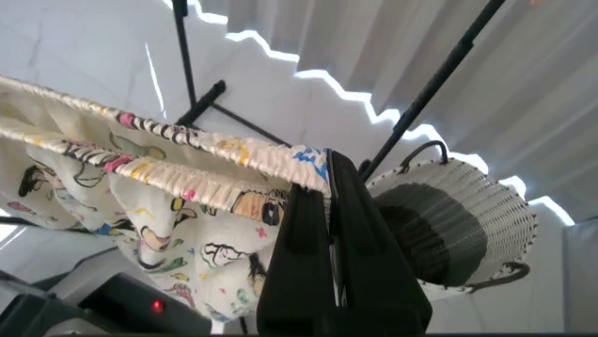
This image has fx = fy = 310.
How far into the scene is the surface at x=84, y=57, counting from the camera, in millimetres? roughly 1291 millimetres
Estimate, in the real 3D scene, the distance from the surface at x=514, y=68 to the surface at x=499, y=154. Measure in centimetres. roughly 41.8 centimetres
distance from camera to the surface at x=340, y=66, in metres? roughly 1.392 metres
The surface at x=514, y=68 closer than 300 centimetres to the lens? yep
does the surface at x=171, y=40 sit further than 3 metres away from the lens nope
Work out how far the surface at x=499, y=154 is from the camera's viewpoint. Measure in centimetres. roughly 133.0 centimetres
